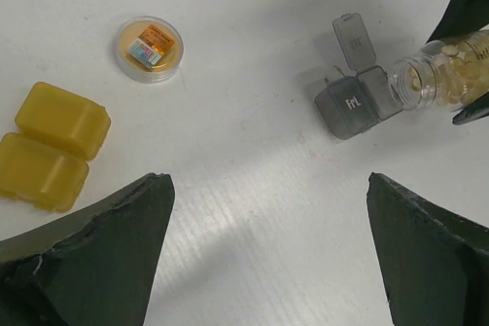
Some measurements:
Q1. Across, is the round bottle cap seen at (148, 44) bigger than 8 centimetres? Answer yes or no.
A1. No

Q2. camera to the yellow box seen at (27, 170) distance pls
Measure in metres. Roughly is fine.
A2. About 0.18 metres

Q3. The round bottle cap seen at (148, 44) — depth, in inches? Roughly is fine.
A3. About 9 inches

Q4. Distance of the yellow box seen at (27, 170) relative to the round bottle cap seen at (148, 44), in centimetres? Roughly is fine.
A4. About 10 centimetres

